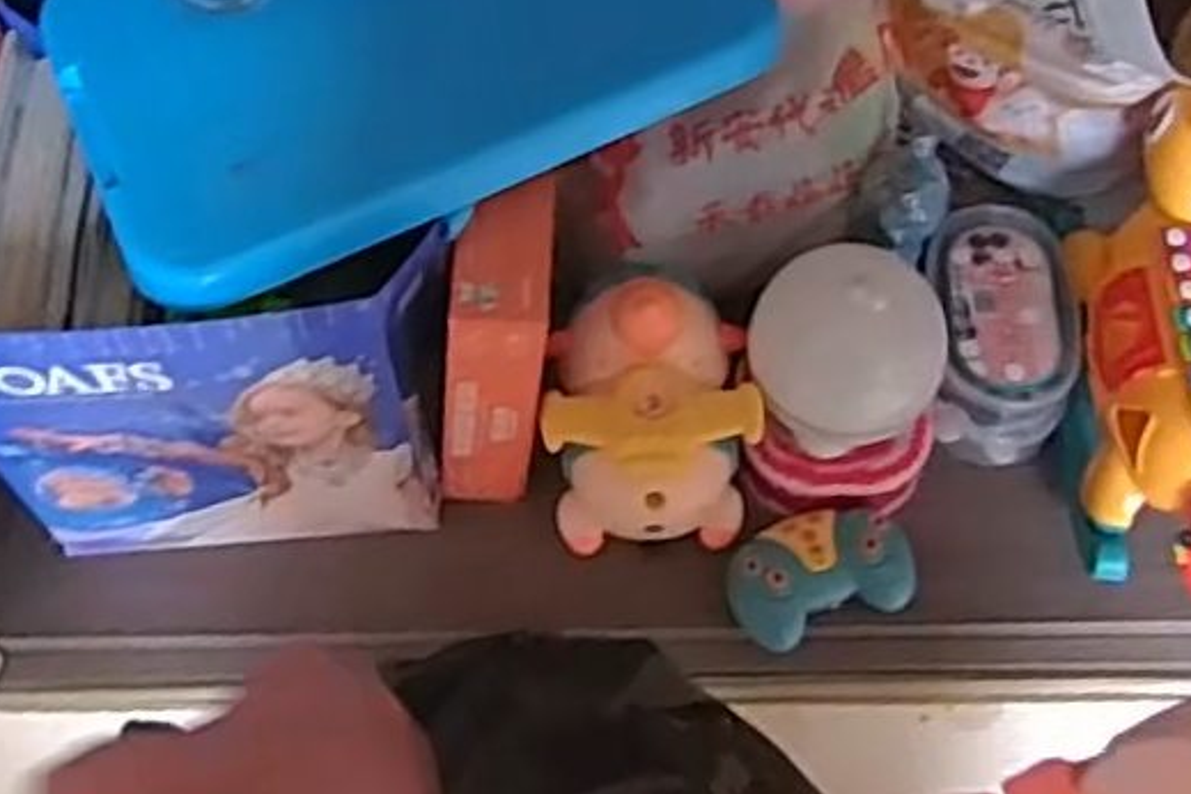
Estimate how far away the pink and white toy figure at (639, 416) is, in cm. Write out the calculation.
Edge pixels: (650, 276), (650, 545)
True span ≈ 16.7 cm
Apparent span = 545 - 276 = 269 px
Focal length ≈ 1320 px
Distance from the camera = focal length * true span / apparent span = 1320 * 16.7 / 269 = 81.9 cm
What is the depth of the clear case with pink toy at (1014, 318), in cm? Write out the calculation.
Edge pixels: (996, 201), (1009, 466)
True span ≈ 17.8 cm
Apparent span = sqrt((1009 - 996)^2 + (466 - 201)^2) = 265 px
Distance from the camera = focal length * true span / apparent span = 1320 * 17.8 / 265 = 88.7 cm
